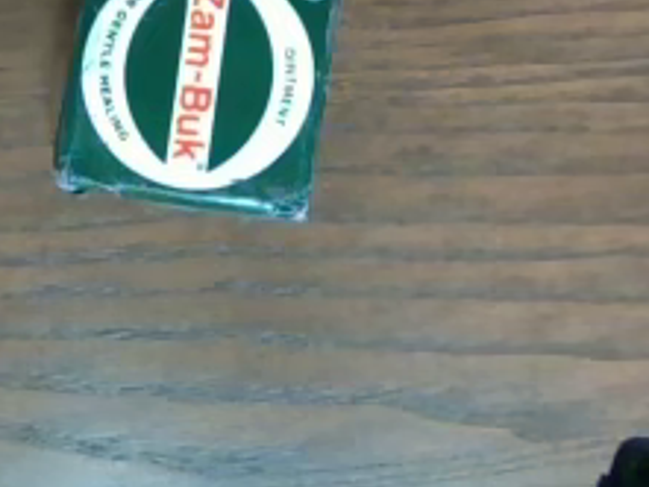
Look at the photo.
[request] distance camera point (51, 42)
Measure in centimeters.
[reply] The depth is 24.5 cm.
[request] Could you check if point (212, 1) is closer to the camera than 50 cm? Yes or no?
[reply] Yes.
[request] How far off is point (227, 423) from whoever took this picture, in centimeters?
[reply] I'd estimate 25.9 cm.
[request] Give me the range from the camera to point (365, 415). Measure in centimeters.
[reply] Around 26.4 cm.
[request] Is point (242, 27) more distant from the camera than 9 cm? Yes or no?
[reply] Yes.
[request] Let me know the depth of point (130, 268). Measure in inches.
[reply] Roughly 9.9 in.
